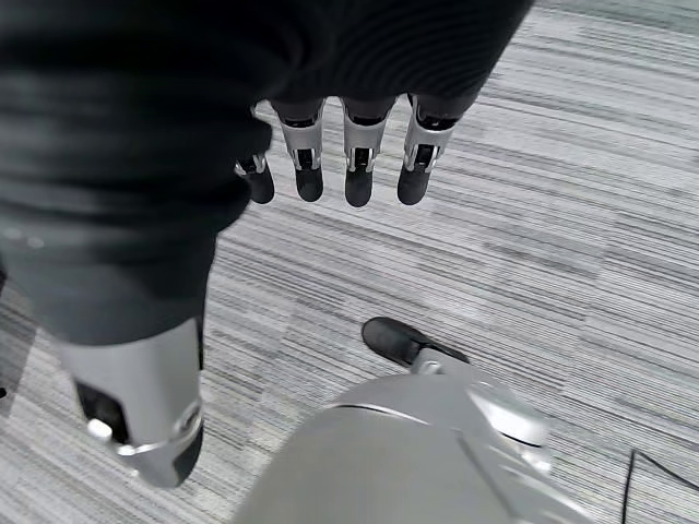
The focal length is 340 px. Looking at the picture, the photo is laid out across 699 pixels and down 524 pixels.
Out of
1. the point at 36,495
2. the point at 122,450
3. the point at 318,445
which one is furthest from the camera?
the point at 36,495

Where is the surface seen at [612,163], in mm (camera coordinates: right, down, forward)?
(434, -180, 534)

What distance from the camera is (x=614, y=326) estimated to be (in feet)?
1.679

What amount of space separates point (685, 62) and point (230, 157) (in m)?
0.798

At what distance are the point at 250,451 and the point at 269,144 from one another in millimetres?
662

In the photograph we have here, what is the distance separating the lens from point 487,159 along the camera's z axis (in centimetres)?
57.6

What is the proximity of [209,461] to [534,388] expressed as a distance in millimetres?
575

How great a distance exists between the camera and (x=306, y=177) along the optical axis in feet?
0.591

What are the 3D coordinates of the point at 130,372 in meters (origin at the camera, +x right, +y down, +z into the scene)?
(-0.036, 0.017, 0.063)

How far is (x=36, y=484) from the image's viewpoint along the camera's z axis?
731 mm

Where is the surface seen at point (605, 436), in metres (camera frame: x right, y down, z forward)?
(0.398, 0.228, 0.501)

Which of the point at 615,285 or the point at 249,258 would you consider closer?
the point at 615,285

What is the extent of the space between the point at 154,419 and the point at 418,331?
0.538m

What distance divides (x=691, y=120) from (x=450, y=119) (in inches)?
26.25

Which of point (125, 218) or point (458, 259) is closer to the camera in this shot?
point (125, 218)

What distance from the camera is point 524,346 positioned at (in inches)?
21.14

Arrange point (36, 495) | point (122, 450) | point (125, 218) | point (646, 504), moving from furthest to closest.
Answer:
point (36, 495) > point (646, 504) > point (122, 450) > point (125, 218)

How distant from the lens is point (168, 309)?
2.49 inches

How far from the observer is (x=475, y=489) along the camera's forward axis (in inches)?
5.47

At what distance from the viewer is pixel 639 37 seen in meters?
0.541

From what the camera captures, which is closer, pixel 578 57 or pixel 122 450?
pixel 122 450

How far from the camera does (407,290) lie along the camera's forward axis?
0.585 meters

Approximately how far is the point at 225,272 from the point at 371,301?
0.950ft
